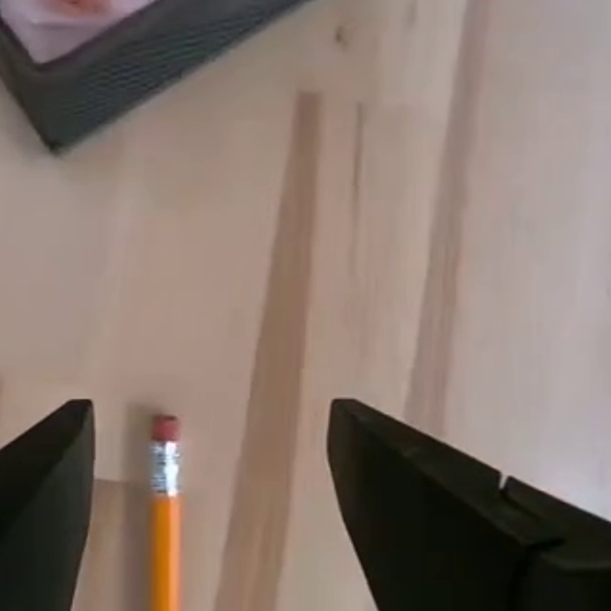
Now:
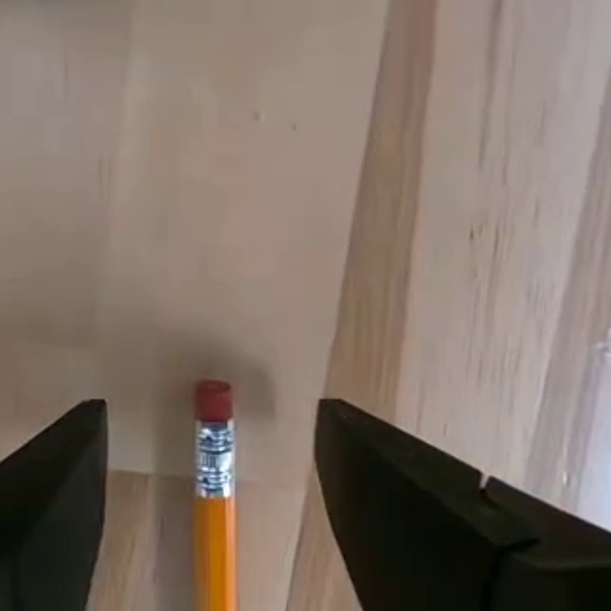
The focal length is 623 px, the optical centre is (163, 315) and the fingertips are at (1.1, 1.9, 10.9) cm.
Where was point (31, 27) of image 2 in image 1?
[55, 178]
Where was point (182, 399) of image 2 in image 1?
[141, 427]
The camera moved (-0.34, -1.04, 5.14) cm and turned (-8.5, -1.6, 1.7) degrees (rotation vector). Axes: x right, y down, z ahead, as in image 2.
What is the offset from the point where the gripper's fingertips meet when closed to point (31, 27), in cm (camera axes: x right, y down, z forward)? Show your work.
Match in image 1: (55, 178)
Lens distortion: small
With the camera's turn undone = (55, 178) rotated by (8.5, 1.6, -1.7) degrees = (63, 81)
Parallax in y = 81 - 27 = 54 px
Pixels from centre = 81 - 315 = -234 px
Depth = (focal length * move down - pixels from centre * move ahead) / parallax = (623 * (-1.04) - (-234) * 5.14) / 54 = (-647.92 - (-1202.76)) / 54 = 554.84 / 54 = 10.3 cm
Right of the camera = (x - centre x) * depth / focal length = (31 - 163) * 10.3 / 623 = -2.2 cm
Down from the camera = (y - centre y) * depth / focal length = (27 - 315) * 10.3 / 623 = -4.8 cm
Offset = (right, down, depth) - fingertips = (-2.2, -4.8, 10.3) - (1.1, 1.9, 10.9) = (-3.3, -6.7, -0.6) cm
Would closing now pinch that exact spot? no
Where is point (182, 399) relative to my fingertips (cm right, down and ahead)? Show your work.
Match in image 1: (141, 427)
Lens distortion: small
With the camera's turn undone = (141, 427) rotated by (8.5, 1.6, -1.7) degrees = (161, 334)
Parallax in y = 334 - 399 = -65 px
Pixels from centre = 334 - 315 = 19 px
Depth = (focal length * move down - pixels from centre * move ahead) / parallax = (623 * (-1.04) - 19 * 5.14) / (-65) = (-647.92 - 97.66) / (-65) = -745.58 / (-65) = 11.5 cm
Right of the camera = (x - centre x) * depth / focal length = (182 - 163) * 11.5 / 623 = 0.4 cm
Down from the camera = (y - centre y) * depth / focal length = (399 - 315) * 11.5 / 623 = 1.6 cm
Offset = (right, down, depth) - fingertips = (0.4, 1.6, 11.5) - (1.1, 1.9, 10.9) = (-0.7, -0.3, 0.6) cm
Would closing now pinch that exact spot? maybe
